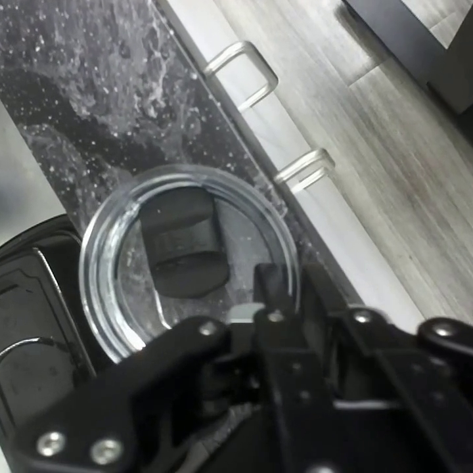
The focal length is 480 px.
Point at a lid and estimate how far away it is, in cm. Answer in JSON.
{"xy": [184, 230], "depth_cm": 19.5}
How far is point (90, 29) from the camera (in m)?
0.224
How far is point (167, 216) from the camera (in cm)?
19.7
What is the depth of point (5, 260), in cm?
35.7
